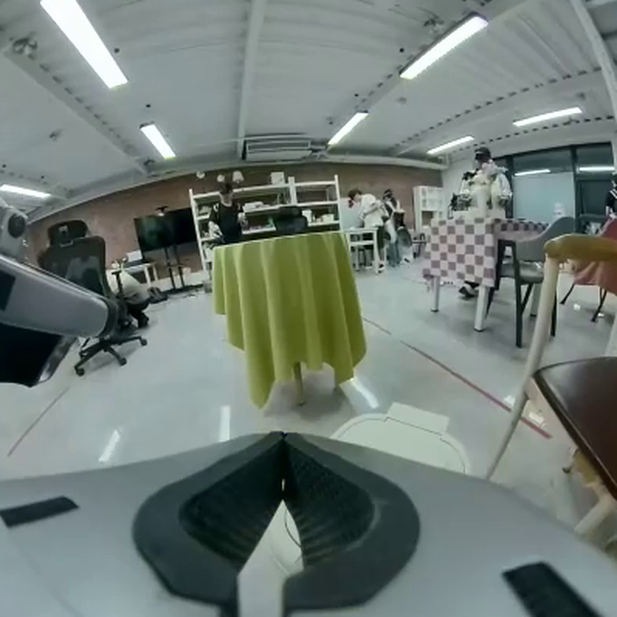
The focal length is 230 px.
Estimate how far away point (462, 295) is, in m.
2.100
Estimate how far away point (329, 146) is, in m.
4.102
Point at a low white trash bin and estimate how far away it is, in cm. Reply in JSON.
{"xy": [405, 437], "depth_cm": 32.8}
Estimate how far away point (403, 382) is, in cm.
105.2
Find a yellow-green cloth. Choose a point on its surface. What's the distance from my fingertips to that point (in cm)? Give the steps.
Where the fingertips would meet: pixel (270, 433), depth ≈ 10.7 cm
Yellow-green cloth: pixel (290, 306), depth ≈ 85.5 cm
Ahead = object depth - fingertip depth = 85.5 - 10.7 = 74.8 cm
Right of the fingertips ≈ 2.7 cm
Down from the fingertips ≈ -11.9 cm
Distance = √(ahead² + right² + down²) = √(74.8² + 2.7² + (-11.9)²) = 75.8 cm
